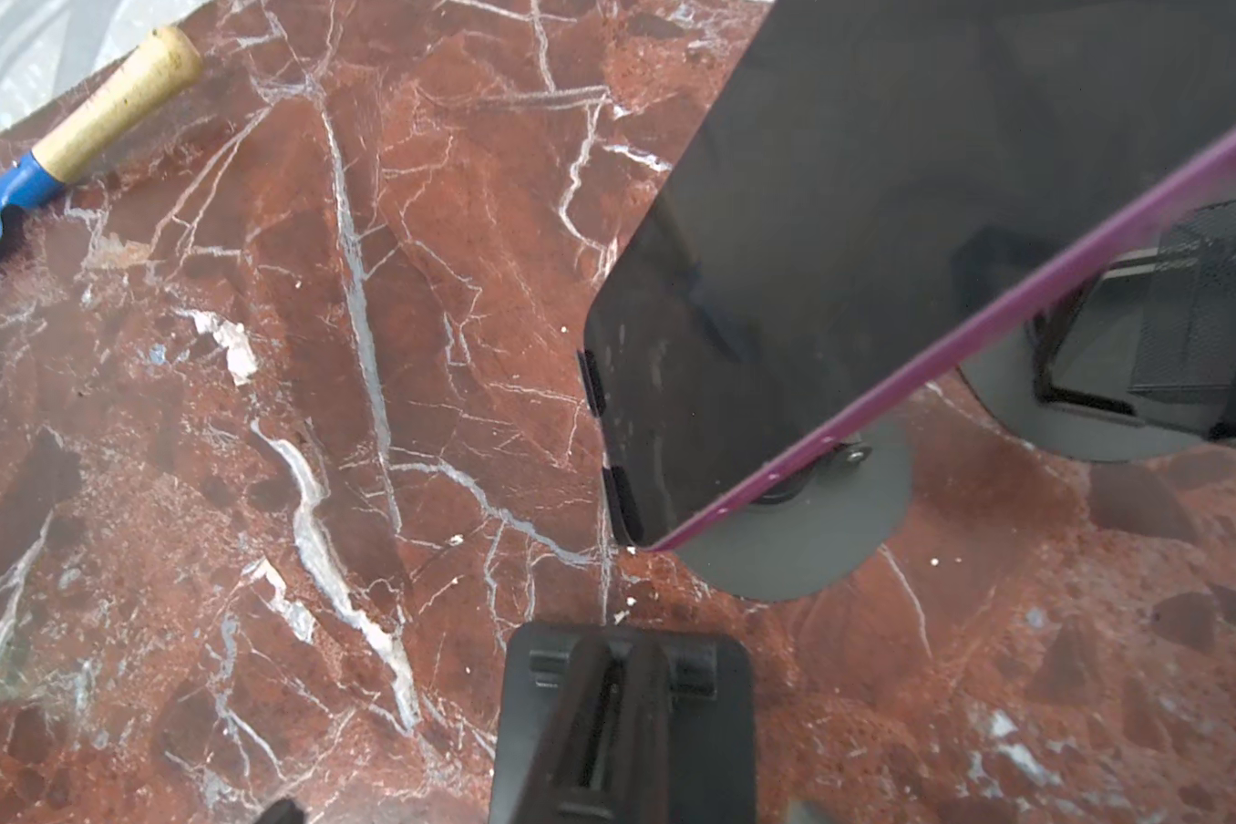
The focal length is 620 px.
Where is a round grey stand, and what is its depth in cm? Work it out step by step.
Position in the image: (779, 550)
Opposite edges: (717, 588), (910, 468)
Span in pixels = √((910 − 717)² + (588 − 468)²) = 227 px
Actual span ≈ 7.0 cm
Depth = focal length × actual span ÷ span in pixels = 620 × 7.0 ÷ 227 = 19.1 cm
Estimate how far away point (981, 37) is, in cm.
7.8
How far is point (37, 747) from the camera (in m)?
0.20
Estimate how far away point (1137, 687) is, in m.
0.16
